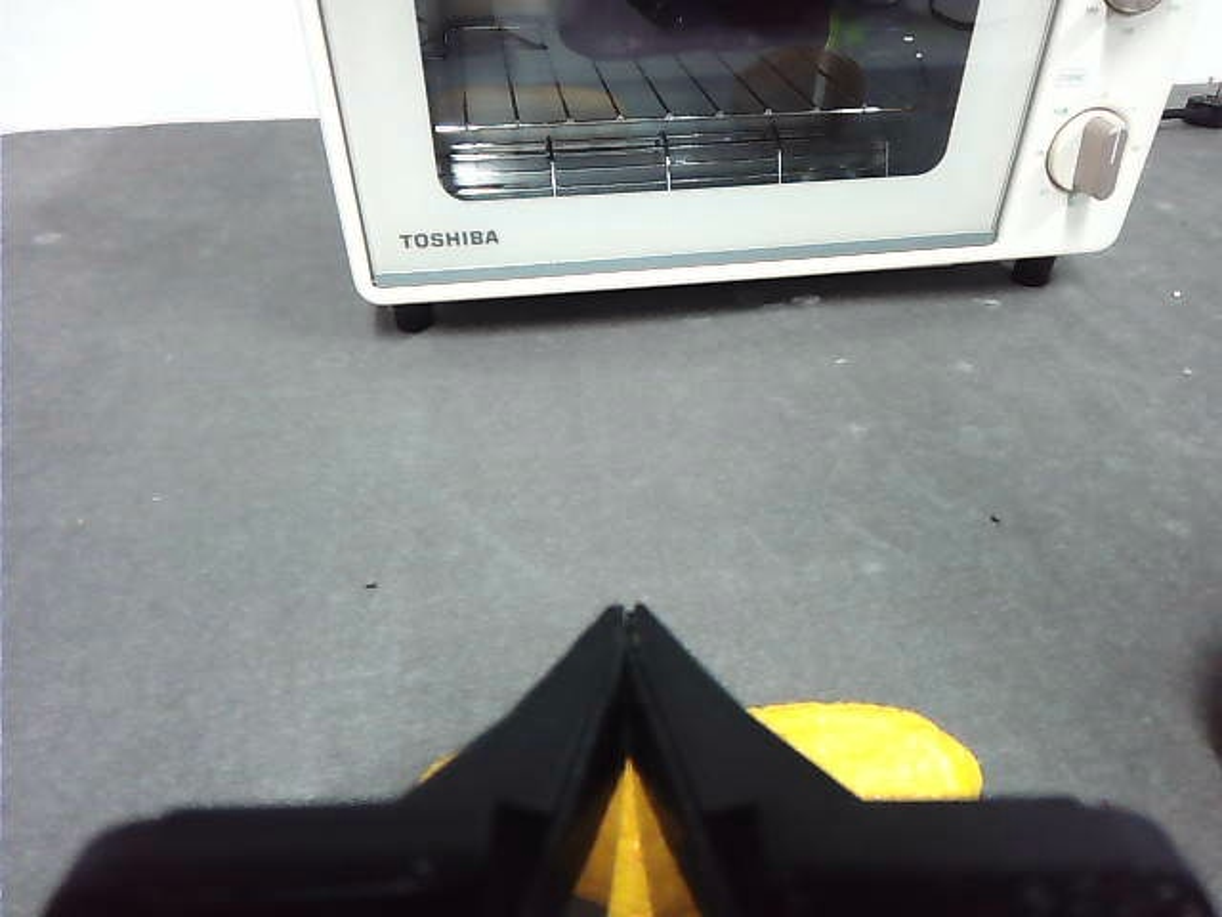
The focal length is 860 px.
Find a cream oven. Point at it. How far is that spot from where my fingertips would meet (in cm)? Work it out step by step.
Where the fingertips would meet: pixel (632, 669), depth ~ 12.3 cm
Cream oven: pixel (919, 119), depth ~ 37.9 cm
Forward = object depth - fingertip depth = 37.9 - 12.3 = 25.6 cm
Right of the fingertips ~ 12.7 cm
Down from the fingertips ~ -17.8 cm
Distance = sqrt(forward**2 + right**2 + down**2) = sqrt(25.6**2 + 12.7**2 + (-17.8)**2) = 33.7 cm
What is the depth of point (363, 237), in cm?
36.6
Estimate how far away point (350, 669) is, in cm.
26.1
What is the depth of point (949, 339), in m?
0.414
